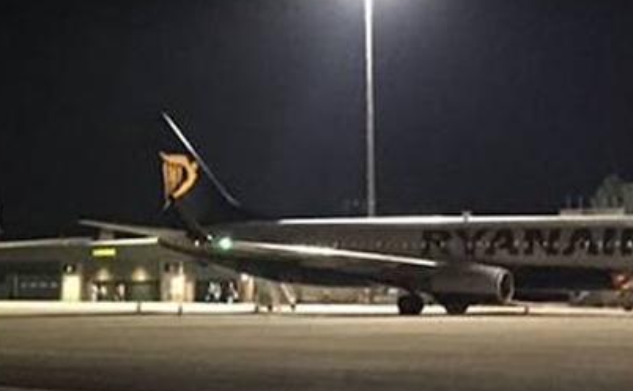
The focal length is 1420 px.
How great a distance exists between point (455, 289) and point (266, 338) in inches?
756

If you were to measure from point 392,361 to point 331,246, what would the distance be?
34683 mm

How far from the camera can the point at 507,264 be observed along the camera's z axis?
57.7m

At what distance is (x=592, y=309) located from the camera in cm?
7034

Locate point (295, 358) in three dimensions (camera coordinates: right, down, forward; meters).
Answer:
(-0.46, 3.54, 30.69)

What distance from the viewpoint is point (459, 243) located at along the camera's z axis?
59.4 metres

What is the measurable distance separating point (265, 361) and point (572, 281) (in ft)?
95.2

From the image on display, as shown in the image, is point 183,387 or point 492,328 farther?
point 492,328

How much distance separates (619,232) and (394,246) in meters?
10.9

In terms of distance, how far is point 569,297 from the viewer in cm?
5990

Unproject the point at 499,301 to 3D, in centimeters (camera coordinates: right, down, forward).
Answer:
(747, 433, 5753)

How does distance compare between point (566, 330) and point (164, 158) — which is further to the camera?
point (164, 158)

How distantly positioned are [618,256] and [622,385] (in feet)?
107

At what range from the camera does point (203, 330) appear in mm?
46041

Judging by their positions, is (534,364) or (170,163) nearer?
(534,364)

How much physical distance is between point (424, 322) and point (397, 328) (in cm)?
559

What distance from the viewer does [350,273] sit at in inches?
2415

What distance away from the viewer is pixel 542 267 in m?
56.9

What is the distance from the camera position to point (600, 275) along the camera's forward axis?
5530 cm

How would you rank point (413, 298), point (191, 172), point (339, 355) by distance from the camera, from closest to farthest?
point (339, 355) → point (413, 298) → point (191, 172)

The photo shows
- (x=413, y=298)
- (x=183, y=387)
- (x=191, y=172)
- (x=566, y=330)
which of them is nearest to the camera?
(x=183, y=387)

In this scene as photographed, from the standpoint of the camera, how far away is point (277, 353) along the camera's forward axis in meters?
32.4

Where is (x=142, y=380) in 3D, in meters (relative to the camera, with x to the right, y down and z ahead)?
(-3.08, 3.28, 25.11)
